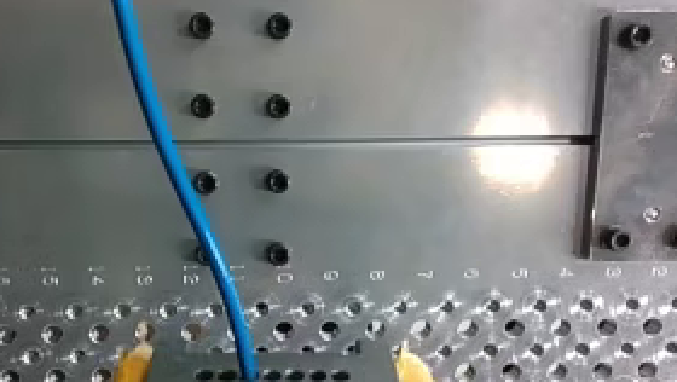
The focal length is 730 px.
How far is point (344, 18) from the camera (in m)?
0.29
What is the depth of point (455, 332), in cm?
31.7
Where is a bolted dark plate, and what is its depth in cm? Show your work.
Position in the image: (656, 136)
Endpoints: (644, 260), (668, 12)
Apparent size = sqrt((668 - 644)^2 + (260 - 12)^2) = 249 px
True size ≈ 9.9 cm
Distance = focal length * true size / apparent size = 730 * 9.9 / 249 = 29.0 cm
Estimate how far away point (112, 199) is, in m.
0.30
